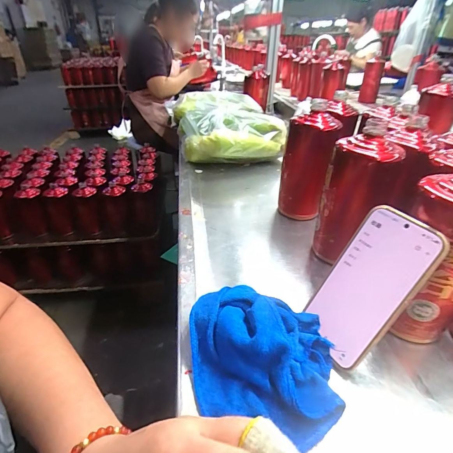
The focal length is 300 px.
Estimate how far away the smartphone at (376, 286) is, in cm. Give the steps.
Edge pixels: (433, 229), (333, 361)
Actual span across the view ≈ 16.2 cm
Span in the image = √((433 - 333)² + (361 - 229)²) = 166 px
Distance = focal length × actual span / span in the image = 300 × 16.2 / 166 = 29.3 cm
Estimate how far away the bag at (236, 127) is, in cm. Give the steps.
Edge pixels: (178, 129), (286, 127)
Actual span across the view ≈ 30.7 cm
Span in the image = √((286 - 178)² + (129 - 127)²) = 108 px
Distance = focal length × actual span / span in the image = 300 × 30.7 / 108 = 85.3 cm
